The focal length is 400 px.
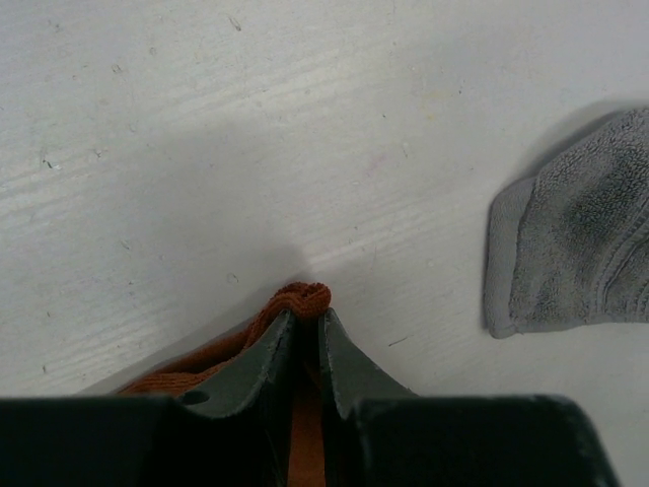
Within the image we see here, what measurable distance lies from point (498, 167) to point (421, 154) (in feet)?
0.129

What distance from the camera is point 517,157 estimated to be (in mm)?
181

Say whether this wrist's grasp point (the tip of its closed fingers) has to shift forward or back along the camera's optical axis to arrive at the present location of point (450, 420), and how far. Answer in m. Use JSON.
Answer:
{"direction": "back", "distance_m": 0.116}

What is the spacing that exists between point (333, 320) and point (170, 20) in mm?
116

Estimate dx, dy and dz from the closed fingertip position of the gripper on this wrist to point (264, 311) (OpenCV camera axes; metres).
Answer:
(-0.017, 0.000, 0.003)

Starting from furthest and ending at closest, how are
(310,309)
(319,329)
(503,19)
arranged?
1. (503,19)
2. (310,309)
3. (319,329)

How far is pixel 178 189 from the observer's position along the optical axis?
148 mm

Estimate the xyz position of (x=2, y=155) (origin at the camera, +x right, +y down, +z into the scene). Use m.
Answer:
(-0.111, -0.031, 0.132)

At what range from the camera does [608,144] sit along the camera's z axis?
162 mm

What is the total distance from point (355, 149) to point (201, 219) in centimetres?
6.7

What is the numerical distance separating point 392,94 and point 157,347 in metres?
0.140

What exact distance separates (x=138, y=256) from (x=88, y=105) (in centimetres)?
5.5

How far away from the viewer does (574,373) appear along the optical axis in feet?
0.730

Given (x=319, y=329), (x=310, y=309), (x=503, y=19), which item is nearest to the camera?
(x=319, y=329)

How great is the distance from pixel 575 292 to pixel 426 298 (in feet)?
0.263

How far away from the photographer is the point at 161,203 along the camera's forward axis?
148 millimetres

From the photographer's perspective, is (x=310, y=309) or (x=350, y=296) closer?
(x=310, y=309)

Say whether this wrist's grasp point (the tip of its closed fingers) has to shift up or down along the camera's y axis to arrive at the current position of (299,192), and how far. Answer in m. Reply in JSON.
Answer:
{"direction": "up", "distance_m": 0.046}

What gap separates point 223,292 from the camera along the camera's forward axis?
161 millimetres

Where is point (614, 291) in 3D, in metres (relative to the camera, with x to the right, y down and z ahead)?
(0.145, 0.023, 0.200)

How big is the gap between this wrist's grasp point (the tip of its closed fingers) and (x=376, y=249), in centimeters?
4.5

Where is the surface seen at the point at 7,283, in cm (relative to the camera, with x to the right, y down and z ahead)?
(-11.7, 1.3, 14.1)

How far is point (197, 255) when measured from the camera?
0.155m

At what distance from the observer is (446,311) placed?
19.1 cm

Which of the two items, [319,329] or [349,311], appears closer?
[319,329]

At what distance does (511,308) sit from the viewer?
195mm

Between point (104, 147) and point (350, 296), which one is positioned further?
point (350, 296)
